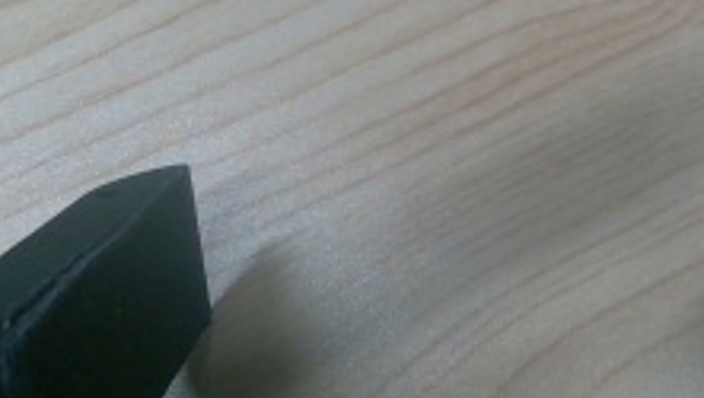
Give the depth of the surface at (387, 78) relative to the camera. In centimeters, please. Its depth is about 12.6 cm.
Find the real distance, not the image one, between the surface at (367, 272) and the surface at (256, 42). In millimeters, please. Straight line: 50 mm.
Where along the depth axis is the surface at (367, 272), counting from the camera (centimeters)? That's 11.5 cm.
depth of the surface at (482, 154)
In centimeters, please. Looks like 11.7 cm.
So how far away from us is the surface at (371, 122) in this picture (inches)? About 4.9 in.
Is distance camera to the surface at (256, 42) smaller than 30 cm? yep
